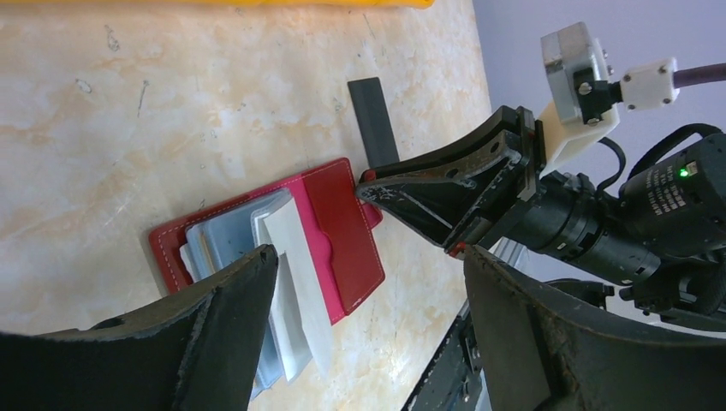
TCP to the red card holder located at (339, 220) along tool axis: 80 millimeters
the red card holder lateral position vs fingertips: 21 millimeters left
